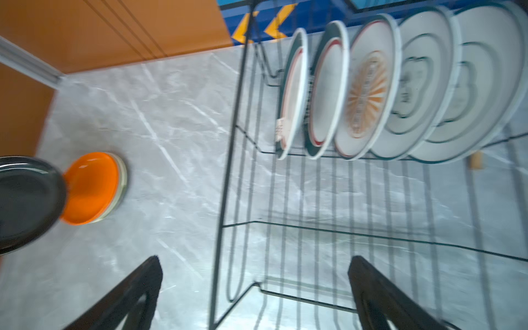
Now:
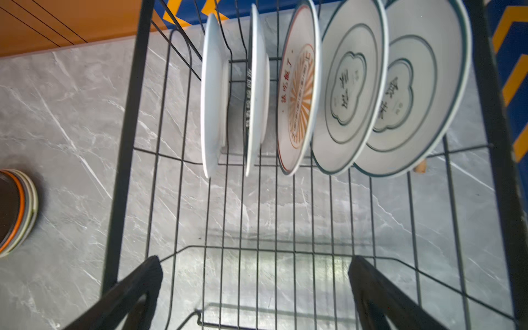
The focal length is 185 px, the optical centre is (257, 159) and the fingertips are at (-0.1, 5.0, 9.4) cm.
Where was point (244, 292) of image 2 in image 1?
[301, 270]
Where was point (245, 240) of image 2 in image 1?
[302, 223]
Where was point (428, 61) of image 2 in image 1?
[487, 62]
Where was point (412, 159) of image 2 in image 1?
[469, 146]
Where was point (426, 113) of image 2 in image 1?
[485, 107]
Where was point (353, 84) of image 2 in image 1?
[416, 82]
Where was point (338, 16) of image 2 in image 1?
[403, 28]
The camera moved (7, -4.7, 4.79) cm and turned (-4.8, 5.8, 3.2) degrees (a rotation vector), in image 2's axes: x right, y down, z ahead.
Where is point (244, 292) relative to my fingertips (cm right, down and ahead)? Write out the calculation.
Same point in image 1: (301, 270)
Lens distortion: small
Corrected for the turn = (301, 270) rotated by (4.8, -5.8, -3.2) degrees = (285, 246)
Parallax in y = 246 - 292 = -46 px
Pixels from centre = 246 - 159 = 87 px
Depth = (focal length * move down - pixels from centre * move ahead) / parallax = (185 * (-4.7) - 87 * 4.79) / (-46) = (-869.5 - 416.73) / (-46) = -1286.23 / (-46) = 28.0 cm
Right of the camera ~ -1.9 cm
Down from the camera ~ 18.8 cm
From the fingertips = (right, down, depth) - fingertips = (-1.9, 18.8, 28.0) - (-0.1, 5.0, 9.4) = (-1.8, 13.8, 18.6) cm
Would the fingertips close on that exact spot? no
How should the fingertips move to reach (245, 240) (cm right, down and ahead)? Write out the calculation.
Same point in image 1: (302, 223)
Lens distortion: small
Corrected for the turn = (302, 223) rotated by (4.8, -5.8, -3.2) degrees = (285, 203)
Parallax in x = 285 - 245 = 40 px
Pixels from centre = 285 - 257 = 28 px
Depth = (focal length * move right - pixels from centre * move ahead) / parallax = (185 * 7 - 28 * 4.79) / 40 = (1295 - 134.12) / 40 = 1160.88 / 40 = 29.0 cm
Right of the camera ~ -1.9 cm
Down from the camera ~ 11.8 cm
From the fingertips = (right, down, depth) - fingertips = (-1.9, 11.8, 29.0) - (-0.1, 5.0, 9.4) = (-1.8, 6.8, 19.6) cm
Would the fingertips close on that exact spot? no
